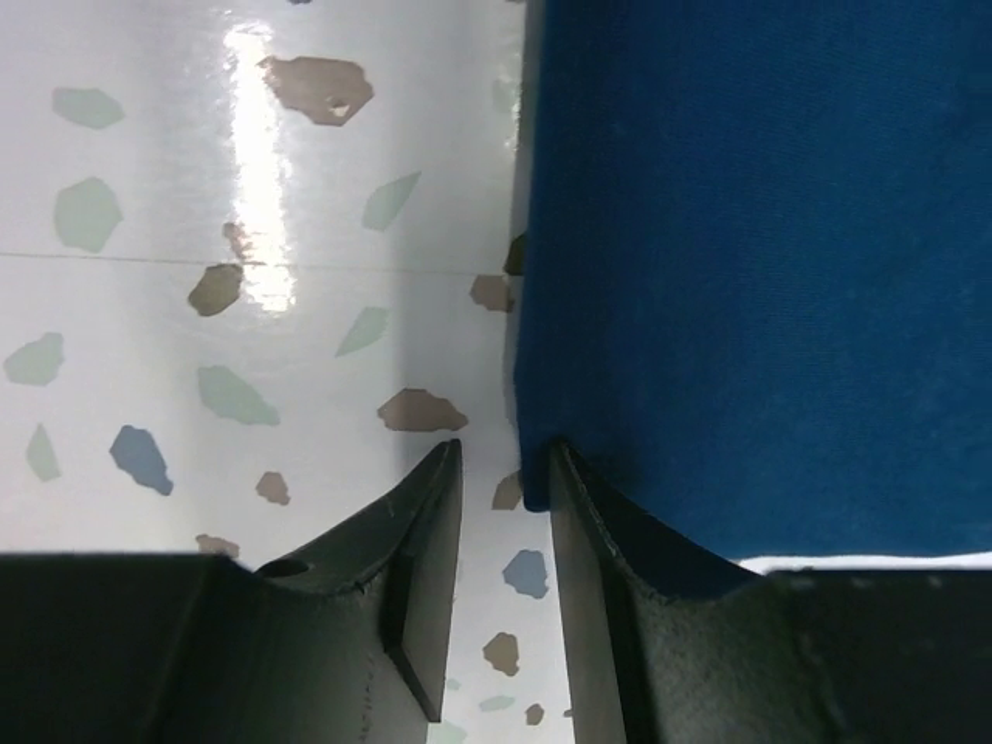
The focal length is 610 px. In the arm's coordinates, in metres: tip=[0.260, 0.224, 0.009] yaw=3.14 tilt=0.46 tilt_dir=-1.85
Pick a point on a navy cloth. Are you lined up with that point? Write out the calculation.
Navy cloth: at (755, 321)
Going straight down, the gripper lands at: (500, 446)
Offset right in the image ≈ 0.058 m
Offset up in the image ≈ 0.032 m
Image right, in the arm's axes = (cos(yaw), sin(yaw)) = (cos(3.14), sin(3.14)) = (-1.000, 0.002)
Image up, in the arm's axes = (-sin(yaw), cos(yaw)) = (-0.002, -1.000)
Move = offset right × image right + offset up × image up = 0.058 × (-1.000, 0.002) + 0.032 × (-0.002, -1.000) = (-0.058, -0.032) m
Goal = tip + move = (0.260, 0.224) + (-0.058, -0.032) = (0.202, 0.192) m
Length of the move = √((-0.058)² + (-0.032)²) = 0.066 m
Lined up (within 0.02 m)? 0.066 ≥ 0.02, so no
